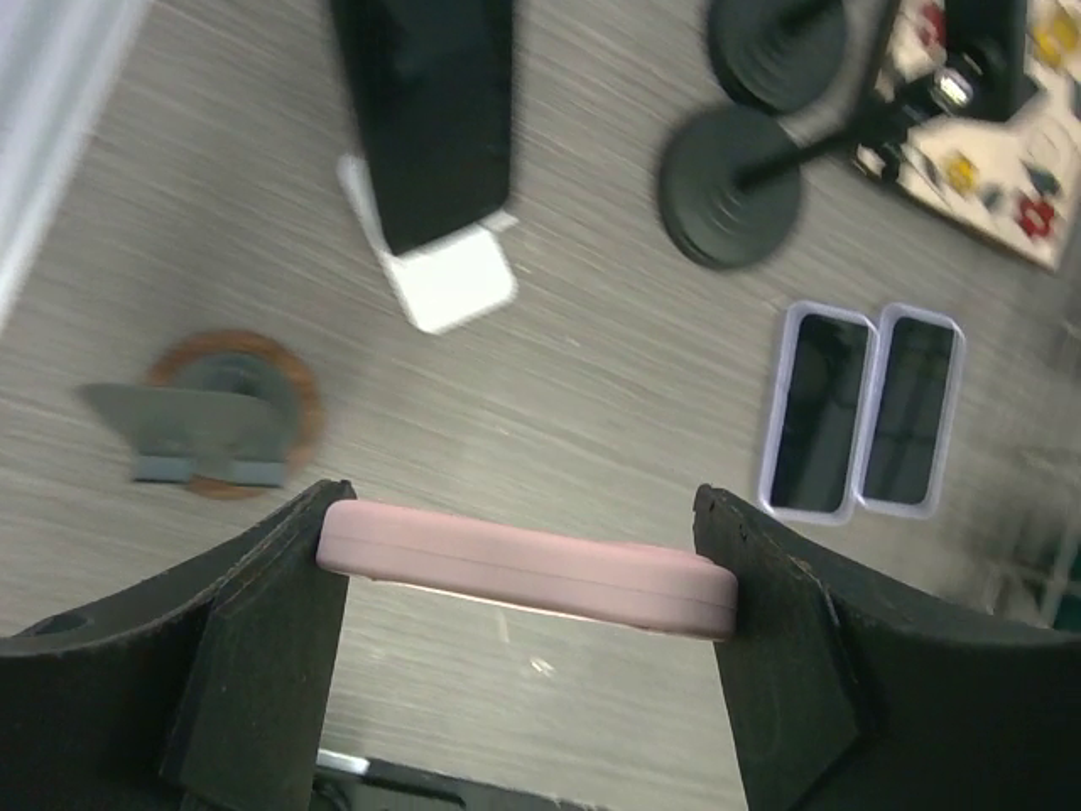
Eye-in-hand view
Grasp planning: width of the pink-cased phone at <659, 590>? I need it in centimetres. Answer in JSON.
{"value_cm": 1.3}
Of the stand at <774, 49> and the pink-cased phone at <659, 590>, which lies nearer to the camera? Answer in JSON.
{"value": "pink-cased phone"}
length the pink-cased phone at <659, 590> please
I need it in centimetres. Answer in JSON.
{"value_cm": 7.3}
